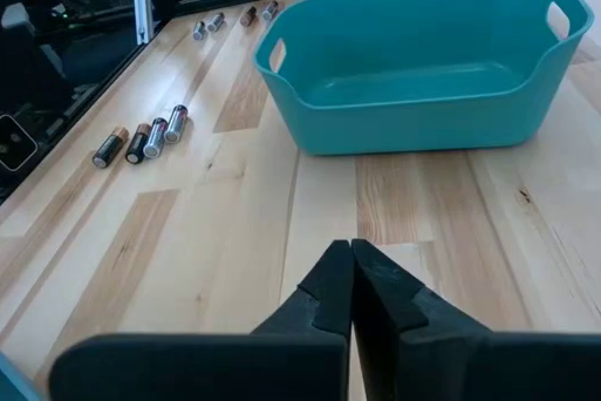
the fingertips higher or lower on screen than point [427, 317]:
higher
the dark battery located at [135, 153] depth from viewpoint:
0.34 meters
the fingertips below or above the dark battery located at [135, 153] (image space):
below
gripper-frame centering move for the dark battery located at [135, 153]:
0.17 meters left, 0.03 meters down
